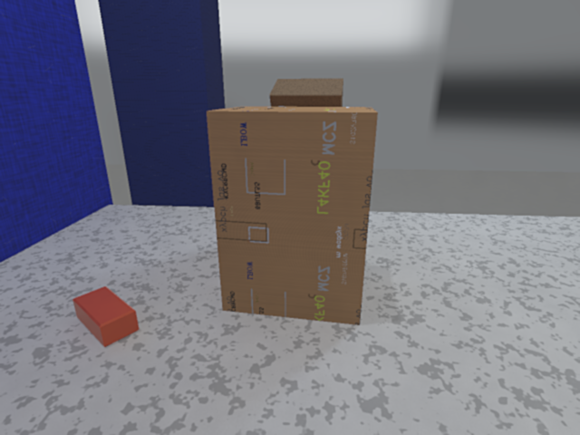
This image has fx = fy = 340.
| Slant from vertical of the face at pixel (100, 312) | 90° |
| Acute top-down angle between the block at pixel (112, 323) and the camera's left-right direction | 41° |
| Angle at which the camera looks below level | 20° |
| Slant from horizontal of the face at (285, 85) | 22° |
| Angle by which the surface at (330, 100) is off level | 70° |
